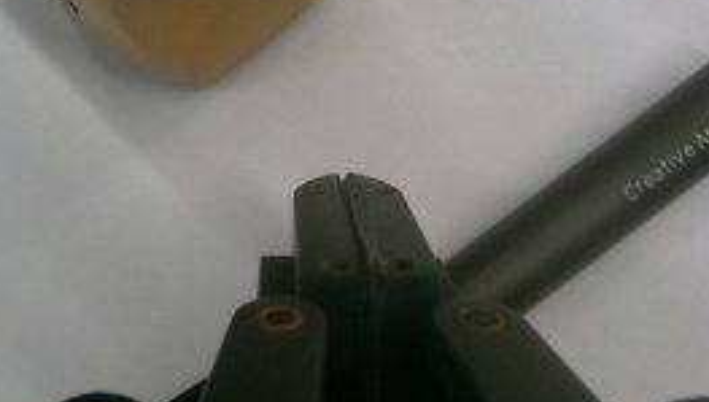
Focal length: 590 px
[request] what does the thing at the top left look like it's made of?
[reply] cardboard or wood
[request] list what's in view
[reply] gripper jaws, dark cylinder with lettering, tan object, white surface
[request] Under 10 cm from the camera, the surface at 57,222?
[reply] no
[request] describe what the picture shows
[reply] A black gripper with its jaws together is over a white surface, with a dark cylinder with pale lettering on the right and part of a tan object at the top left.
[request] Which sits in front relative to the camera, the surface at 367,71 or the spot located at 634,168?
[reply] the spot located at 634,168
